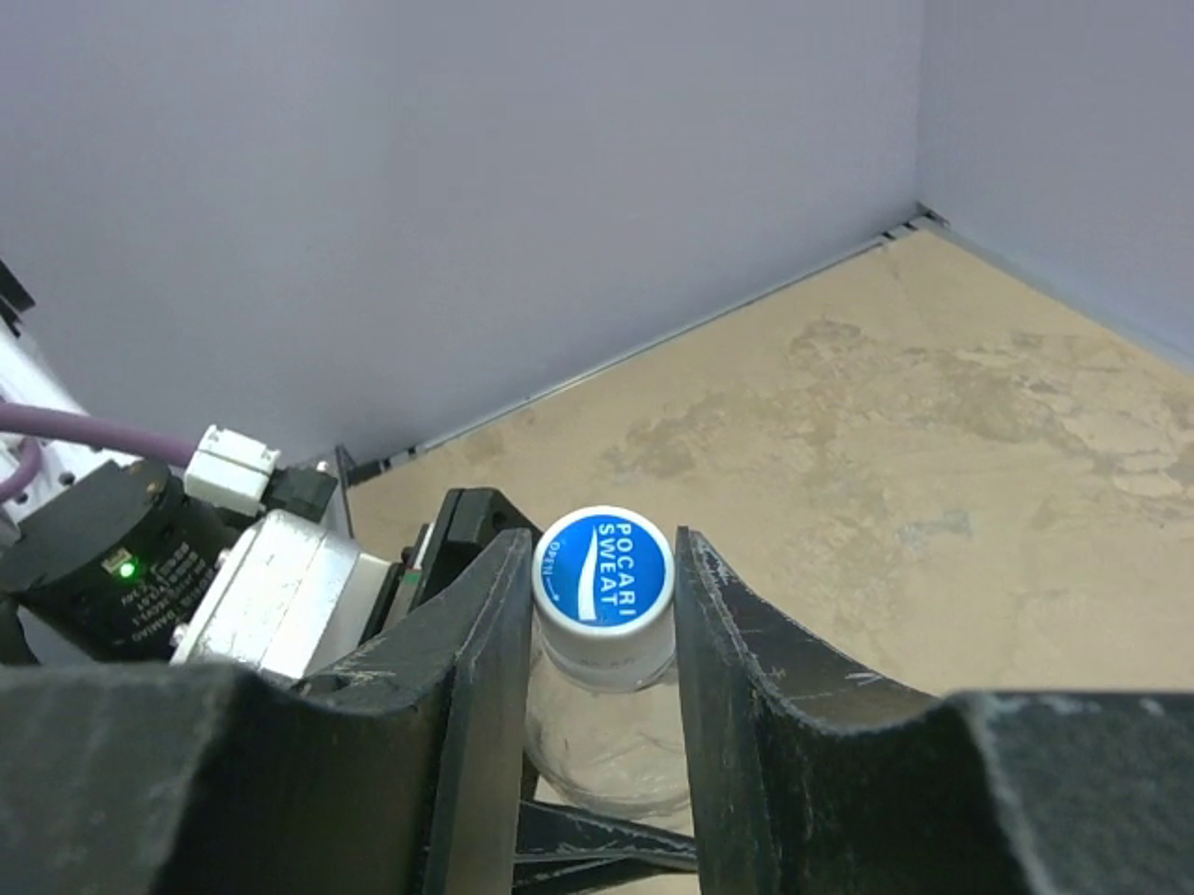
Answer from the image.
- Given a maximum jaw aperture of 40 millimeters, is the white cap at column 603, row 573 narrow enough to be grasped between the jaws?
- Yes
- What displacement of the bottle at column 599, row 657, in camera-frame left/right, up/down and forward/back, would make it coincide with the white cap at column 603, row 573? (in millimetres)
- Right: 1 millimeter; up: 15 millimeters; forward: 1 millimeter
